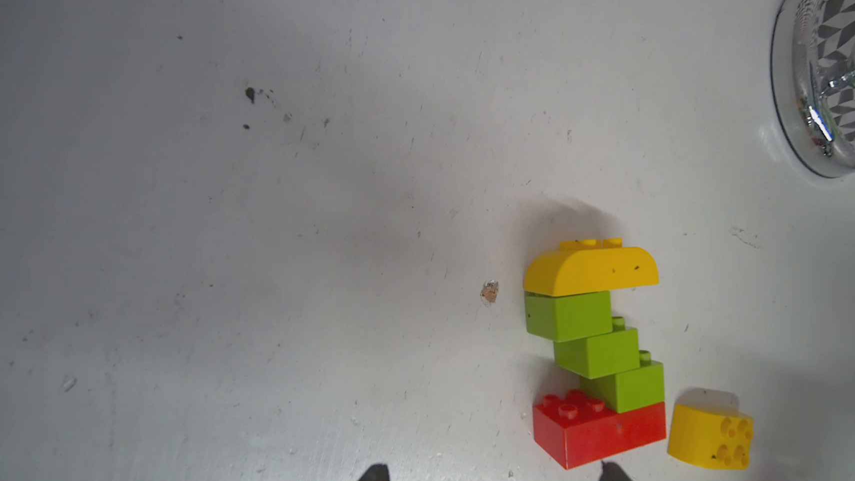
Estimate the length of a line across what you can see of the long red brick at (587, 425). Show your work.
Real size ≈ 7.1 cm
Edge pixels: (534, 437), (665, 408)
Apparent size = sqrt((665 - 534)^2 + (437 - 408)^2) = 134 px
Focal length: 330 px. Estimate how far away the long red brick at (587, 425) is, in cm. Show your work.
Depth = focal length * real size / apparent size = 330 * 7.1 / 134 = 17.5 cm
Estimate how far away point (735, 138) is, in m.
0.249
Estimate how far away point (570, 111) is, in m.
0.199
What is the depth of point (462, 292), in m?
0.175
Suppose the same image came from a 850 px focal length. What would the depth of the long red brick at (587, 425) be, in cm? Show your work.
Depth = focal length * real size / apparent size = 850 * 7.1 / 134 = 45.0 cm
